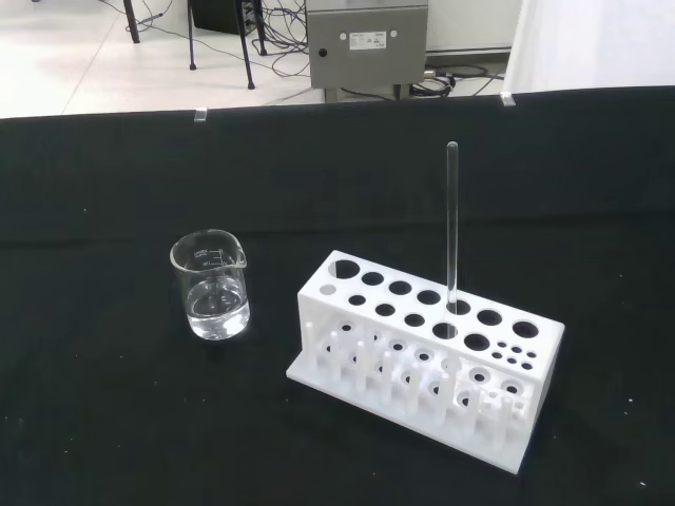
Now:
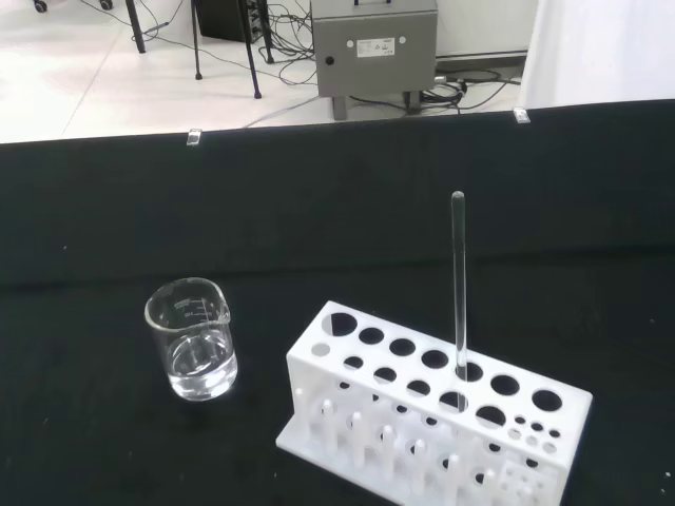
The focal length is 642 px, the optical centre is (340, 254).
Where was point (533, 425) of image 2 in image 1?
[513, 348]
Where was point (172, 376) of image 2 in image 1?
[191, 317]
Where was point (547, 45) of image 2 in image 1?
[533, 39]
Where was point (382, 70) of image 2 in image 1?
[373, 62]
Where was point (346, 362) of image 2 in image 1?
[350, 299]
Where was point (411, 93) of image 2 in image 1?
[402, 86]
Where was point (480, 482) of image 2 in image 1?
[466, 404]
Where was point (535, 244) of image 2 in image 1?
[518, 211]
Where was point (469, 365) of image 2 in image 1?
[459, 302]
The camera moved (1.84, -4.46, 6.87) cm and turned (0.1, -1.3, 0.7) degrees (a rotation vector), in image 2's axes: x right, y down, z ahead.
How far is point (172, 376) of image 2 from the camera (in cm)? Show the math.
Match in image 1: (191, 317)
Lens distortion: small
With the camera's turn undone = (191, 317) rotated by (-0.1, 1.3, -0.7) degrees = (207, 320)
Shift in y = 320 - 376 = -56 px
Pixels from centre = 320 - 254 = 66 px
Depth = (focal length * move down - pixels from centre * move ahead) / shift = (642 * (-4.46) - 66 * 6.87) / (-56) = (-2863.32 - 453.42) / (-56) = -3316.74 / (-56) = 59.2 cm
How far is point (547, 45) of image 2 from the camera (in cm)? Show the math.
Match in image 1: (533, 39)
Lens distortion: small
With the camera's turn undone = (533, 39) rotated by (-0.1, 1.3, -0.7) degrees = (546, 36)
Shift in y = 36 - 45 = -9 px, too small to triangulate
Depth by eye ≈ 161.6 cm
